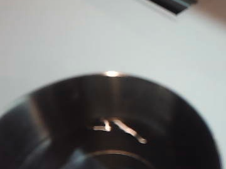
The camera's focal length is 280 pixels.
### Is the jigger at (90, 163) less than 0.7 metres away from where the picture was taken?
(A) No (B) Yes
B

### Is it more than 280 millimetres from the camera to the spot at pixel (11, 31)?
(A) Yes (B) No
A

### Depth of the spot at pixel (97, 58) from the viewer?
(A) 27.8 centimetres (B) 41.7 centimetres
B

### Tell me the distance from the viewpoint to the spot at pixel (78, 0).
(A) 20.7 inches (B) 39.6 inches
A

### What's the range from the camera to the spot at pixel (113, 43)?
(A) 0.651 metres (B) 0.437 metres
B

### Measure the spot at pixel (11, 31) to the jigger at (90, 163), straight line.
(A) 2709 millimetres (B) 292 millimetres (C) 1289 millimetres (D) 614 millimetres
B

